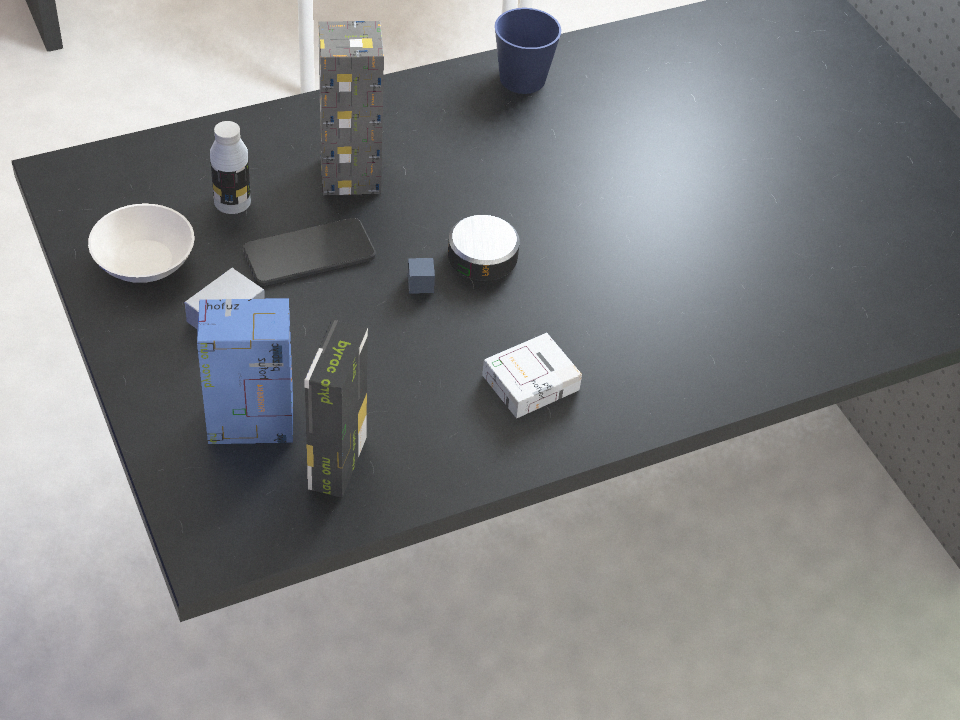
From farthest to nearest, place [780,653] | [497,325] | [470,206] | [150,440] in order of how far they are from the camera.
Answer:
1. [780,653]
2. [470,206]
3. [497,325]
4. [150,440]

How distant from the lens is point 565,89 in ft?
6.974

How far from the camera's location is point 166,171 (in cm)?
197.0

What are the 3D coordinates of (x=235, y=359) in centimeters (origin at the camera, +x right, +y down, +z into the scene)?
(-24.8, -0.1, 159.2)

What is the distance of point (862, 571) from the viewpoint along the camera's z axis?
7.952 ft

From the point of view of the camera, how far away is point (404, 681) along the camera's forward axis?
7.378 feet

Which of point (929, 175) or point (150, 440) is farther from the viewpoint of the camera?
point (929, 175)

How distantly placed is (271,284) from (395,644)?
0.676 meters

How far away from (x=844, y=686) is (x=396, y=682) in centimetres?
65.3

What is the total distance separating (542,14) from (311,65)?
100.5 cm

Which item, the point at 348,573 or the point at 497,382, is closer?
the point at 497,382

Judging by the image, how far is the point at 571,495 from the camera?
8.149ft

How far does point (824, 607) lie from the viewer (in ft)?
7.796

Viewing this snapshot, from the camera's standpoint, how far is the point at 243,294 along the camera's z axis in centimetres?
179.4

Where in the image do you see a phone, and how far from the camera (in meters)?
[308,251], 1.882 meters

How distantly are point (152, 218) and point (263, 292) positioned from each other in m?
0.188

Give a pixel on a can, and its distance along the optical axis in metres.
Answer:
(483,247), 1.868 metres

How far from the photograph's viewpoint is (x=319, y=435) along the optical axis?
5.207ft

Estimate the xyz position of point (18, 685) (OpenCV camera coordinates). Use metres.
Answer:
(-0.649, 0.458, 2.206)
